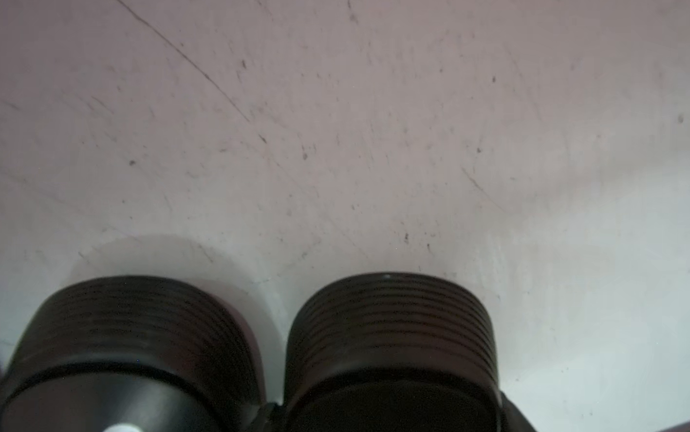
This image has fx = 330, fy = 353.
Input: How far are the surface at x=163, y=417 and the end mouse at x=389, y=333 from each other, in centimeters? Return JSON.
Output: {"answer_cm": 6}
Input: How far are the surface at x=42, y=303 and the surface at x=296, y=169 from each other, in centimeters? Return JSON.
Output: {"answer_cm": 8}
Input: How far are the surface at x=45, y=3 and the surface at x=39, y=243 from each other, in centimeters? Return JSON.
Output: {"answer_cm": 6}
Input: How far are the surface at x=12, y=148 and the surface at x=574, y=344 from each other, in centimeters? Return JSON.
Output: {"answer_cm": 19}
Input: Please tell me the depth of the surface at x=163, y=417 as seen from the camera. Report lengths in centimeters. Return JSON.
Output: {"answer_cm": 9}
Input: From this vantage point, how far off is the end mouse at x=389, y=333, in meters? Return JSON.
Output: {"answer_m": 0.08}
